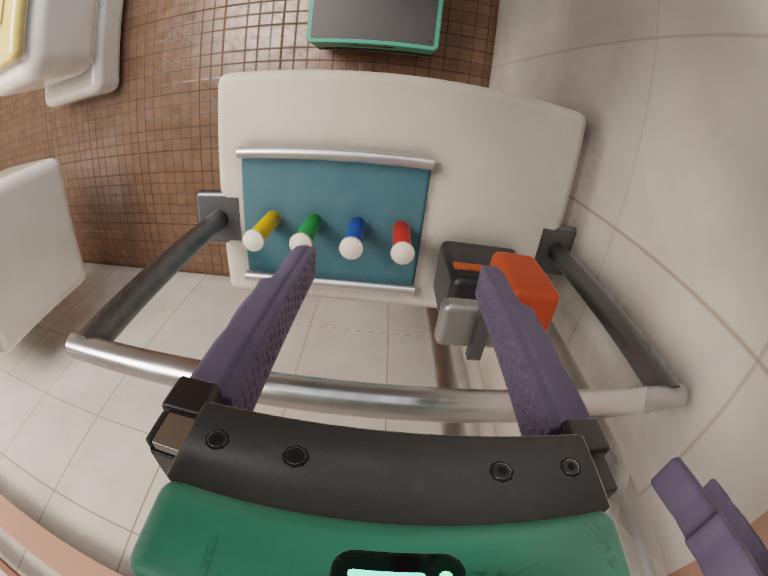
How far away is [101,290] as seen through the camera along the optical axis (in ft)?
4.276

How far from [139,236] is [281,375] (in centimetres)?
168.3

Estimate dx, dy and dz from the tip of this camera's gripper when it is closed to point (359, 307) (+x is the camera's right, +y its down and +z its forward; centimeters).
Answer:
(-10.9, 9.0, 126.0)

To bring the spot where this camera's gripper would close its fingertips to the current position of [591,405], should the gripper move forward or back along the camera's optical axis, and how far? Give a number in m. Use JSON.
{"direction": "forward", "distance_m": 0.079}

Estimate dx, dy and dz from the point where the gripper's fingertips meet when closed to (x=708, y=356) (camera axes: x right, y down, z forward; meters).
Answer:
(0.330, 0.080, 0.071)

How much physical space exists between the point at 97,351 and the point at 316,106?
0.425 meters

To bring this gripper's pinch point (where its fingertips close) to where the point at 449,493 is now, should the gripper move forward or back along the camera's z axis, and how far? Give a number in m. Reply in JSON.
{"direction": "back", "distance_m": 0.118}

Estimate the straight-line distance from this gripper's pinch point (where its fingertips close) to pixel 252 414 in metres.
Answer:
0.117

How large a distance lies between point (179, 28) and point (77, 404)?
145.6cm

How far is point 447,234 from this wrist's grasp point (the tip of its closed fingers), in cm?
40.7

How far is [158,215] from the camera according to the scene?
1.368 m

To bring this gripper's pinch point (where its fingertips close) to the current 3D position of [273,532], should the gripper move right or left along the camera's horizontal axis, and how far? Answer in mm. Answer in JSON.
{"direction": "left", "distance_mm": 23}

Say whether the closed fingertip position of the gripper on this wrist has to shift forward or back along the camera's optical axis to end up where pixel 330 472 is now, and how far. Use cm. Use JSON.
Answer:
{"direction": "back", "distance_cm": 11.6}

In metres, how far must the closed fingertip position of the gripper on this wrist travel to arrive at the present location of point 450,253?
0.357

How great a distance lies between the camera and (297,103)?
44.9 centimetres

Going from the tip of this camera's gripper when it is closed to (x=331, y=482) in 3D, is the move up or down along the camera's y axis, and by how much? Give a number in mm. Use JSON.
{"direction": "down", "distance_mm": 41}

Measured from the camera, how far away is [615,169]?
423 millimetres

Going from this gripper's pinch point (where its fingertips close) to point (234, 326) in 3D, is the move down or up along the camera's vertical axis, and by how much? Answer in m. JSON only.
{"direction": "down", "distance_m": 0.021}

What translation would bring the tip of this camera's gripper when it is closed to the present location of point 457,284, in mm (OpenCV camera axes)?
(90, 4, 279)

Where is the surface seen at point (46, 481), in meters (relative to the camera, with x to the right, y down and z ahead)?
(-0.947, 0.543, 0.513)
